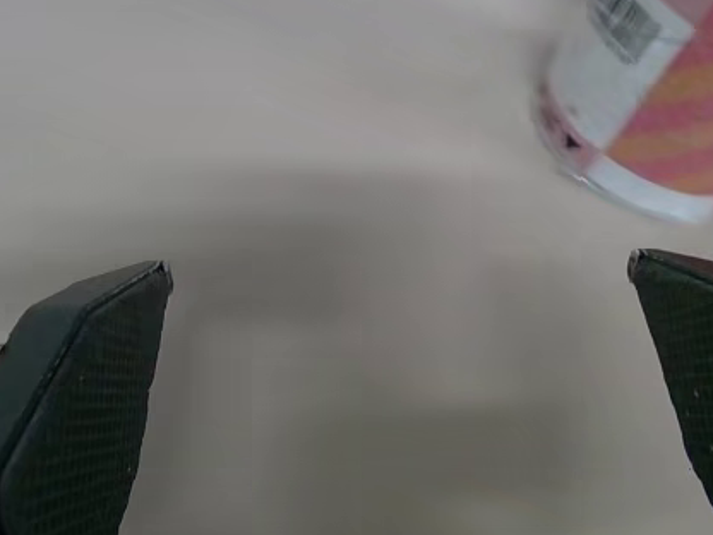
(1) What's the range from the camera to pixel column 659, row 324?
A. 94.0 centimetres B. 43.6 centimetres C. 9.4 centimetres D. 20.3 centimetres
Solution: C
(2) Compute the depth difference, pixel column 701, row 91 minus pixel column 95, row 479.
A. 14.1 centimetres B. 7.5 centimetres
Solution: B
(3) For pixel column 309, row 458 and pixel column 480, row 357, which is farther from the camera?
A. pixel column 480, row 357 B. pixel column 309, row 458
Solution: A
